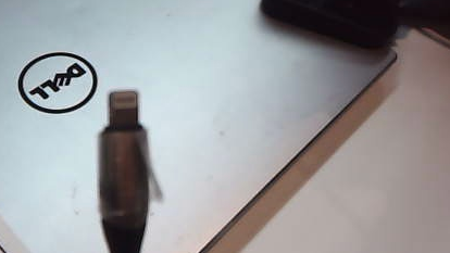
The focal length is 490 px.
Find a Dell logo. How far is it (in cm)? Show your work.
Location: (58, 81)
Opposite edges: (19, 83), (96, 83)
Span in the image = 96 - 19 = 77 px
Real span ~ 3.9 cm
Depth = focal length * real span / span in the image = 490 * 3.9 / 77 = 24.8 cm
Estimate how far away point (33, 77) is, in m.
0.258
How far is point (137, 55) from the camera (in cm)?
27.3
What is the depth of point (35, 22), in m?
0.280
